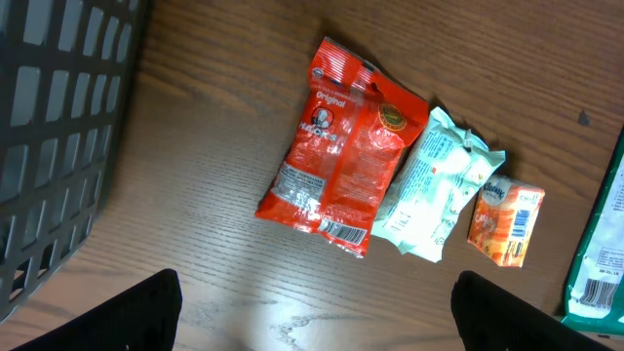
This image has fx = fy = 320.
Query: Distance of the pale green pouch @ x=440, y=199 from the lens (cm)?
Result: I'd say 28.6 centimetres.
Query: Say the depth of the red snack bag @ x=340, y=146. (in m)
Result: The depth is 0.264 metres.
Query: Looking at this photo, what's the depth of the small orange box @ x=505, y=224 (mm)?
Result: Looks like 275 millimetres.
